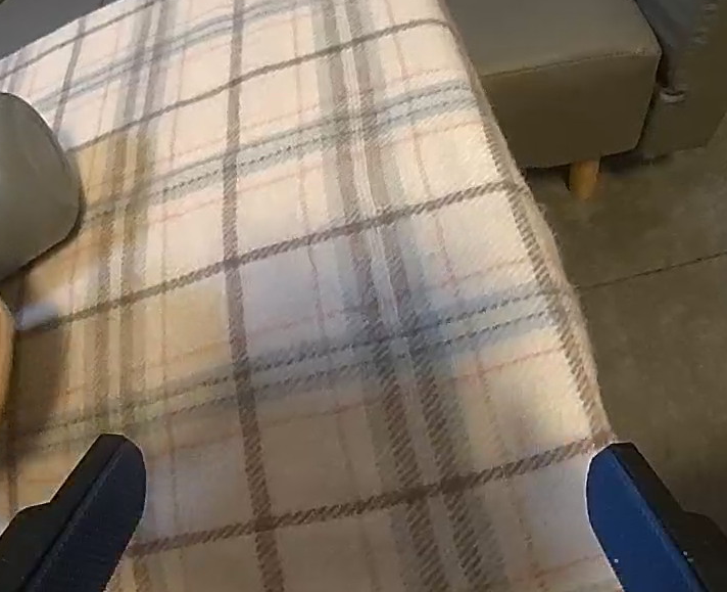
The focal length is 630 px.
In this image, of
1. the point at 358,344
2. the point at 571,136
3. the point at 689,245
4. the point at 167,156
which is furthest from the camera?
the point at 689,245

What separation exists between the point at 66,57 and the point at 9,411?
0.671ft

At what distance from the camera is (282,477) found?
0.610ft

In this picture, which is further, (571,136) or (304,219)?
(571,136)

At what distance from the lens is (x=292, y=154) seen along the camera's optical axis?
23.8 centimetres

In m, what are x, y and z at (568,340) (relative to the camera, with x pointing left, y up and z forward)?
(-0.062, -0.014, 0.185)

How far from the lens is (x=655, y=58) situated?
1.645ft

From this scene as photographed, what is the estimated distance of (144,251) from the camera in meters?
0.236

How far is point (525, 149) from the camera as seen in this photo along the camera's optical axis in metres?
0.623

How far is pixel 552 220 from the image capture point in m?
0.752

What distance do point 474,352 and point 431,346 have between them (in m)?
0.014

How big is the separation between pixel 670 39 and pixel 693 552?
1.779 feet

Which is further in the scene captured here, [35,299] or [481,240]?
[35,299]

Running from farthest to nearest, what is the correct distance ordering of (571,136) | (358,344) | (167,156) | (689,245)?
(689,245) > (571,136) > (167,156) > (358,344)

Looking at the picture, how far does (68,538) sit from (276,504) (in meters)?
0.113

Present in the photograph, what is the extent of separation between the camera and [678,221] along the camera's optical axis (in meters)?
0.716

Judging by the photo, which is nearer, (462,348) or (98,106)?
(462,348)

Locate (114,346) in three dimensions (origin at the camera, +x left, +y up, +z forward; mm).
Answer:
(92, -19, 220)

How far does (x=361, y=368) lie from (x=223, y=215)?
8.4 centimetres

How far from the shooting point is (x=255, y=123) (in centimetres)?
25.0

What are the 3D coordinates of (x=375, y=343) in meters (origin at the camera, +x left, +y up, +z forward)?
(-0.004, -0.015, 0.198)

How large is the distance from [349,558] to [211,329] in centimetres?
9.1

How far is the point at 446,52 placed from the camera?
24.5cm
